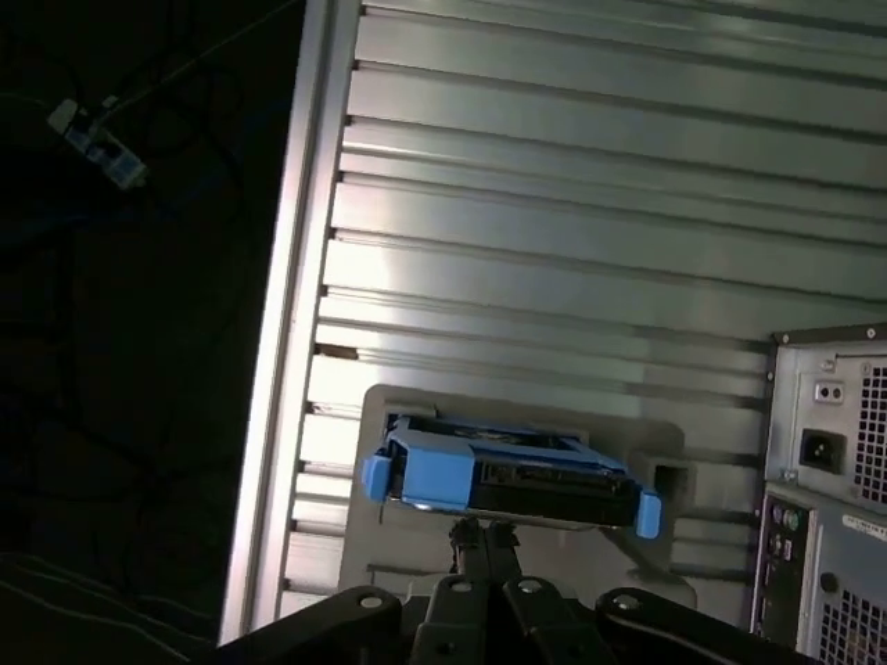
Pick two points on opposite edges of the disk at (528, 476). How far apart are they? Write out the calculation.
True size ≈ 11.1 cm
Edge pixels: (373, 454), (659, 496)
Size in pixels = sqrt((659 - 373)^2 + (496 - 454)^2) = 289 px
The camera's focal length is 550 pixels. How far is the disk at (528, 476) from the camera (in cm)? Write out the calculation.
Depth = focal length * true size / size in pixels = 550 * 11.1 / 289 = 21.1 cm
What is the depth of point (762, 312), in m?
0.378
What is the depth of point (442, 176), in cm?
37.6
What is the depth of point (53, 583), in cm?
116.7
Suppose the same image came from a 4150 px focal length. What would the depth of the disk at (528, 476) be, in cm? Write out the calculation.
Depth = focal length * true size / size in pixels = 4150 * 11.1 / 289 = 159.4 cm
